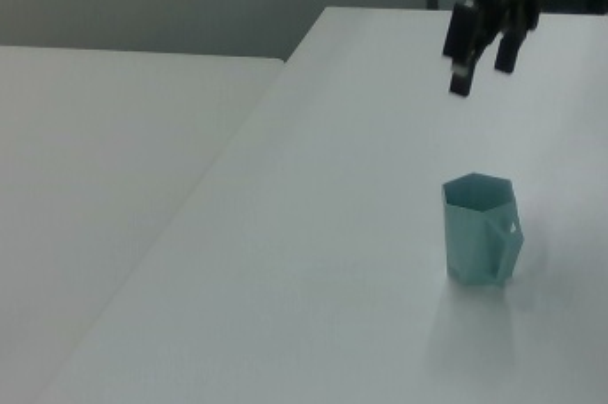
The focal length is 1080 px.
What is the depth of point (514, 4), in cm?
111.7
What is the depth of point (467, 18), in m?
1.07
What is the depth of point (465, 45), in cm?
108.2
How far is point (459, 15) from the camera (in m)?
1.08
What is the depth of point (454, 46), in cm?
109.6
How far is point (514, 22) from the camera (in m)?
1.15
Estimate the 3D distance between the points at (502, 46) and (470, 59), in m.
0.10
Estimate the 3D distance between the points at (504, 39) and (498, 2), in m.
0.09
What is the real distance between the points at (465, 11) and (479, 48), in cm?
4.8
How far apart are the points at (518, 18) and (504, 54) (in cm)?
6.0
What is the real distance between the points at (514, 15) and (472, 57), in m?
0.08
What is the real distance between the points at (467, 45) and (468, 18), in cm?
2.6
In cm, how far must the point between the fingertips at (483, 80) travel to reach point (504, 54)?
4.7
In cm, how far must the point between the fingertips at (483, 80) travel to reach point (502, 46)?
5.0
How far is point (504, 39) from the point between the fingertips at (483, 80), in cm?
5.5
